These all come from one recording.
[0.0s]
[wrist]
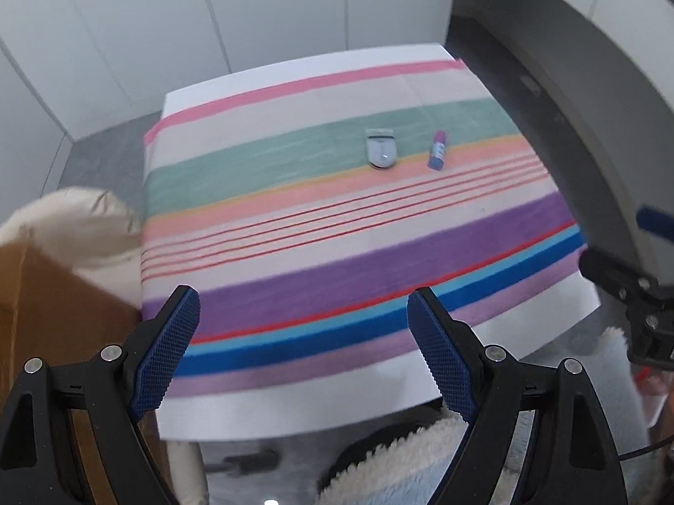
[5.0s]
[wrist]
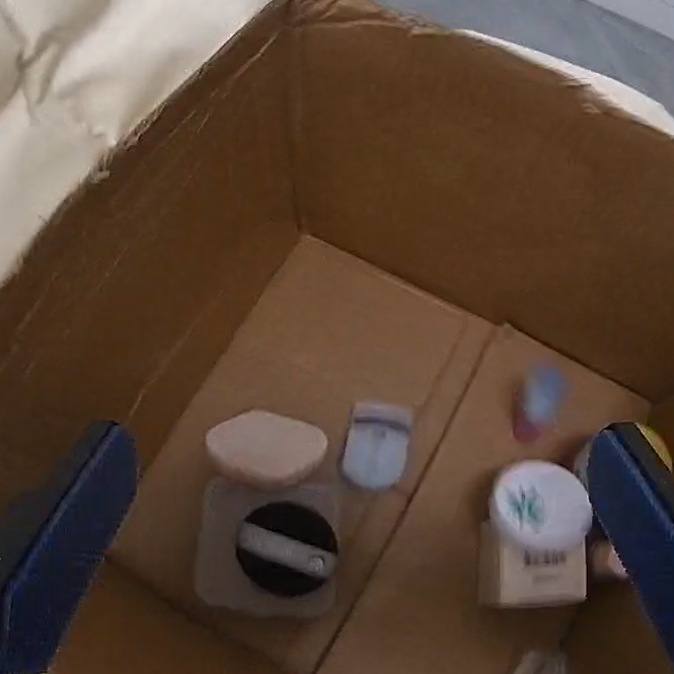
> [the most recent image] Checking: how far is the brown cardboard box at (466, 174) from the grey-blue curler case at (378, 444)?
0.171 meters
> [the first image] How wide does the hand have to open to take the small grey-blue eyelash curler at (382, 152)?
0.039 meters
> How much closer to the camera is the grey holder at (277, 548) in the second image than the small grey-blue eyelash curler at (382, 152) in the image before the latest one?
0.057 meters
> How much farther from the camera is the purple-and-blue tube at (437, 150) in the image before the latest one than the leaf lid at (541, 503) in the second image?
0.046 meters
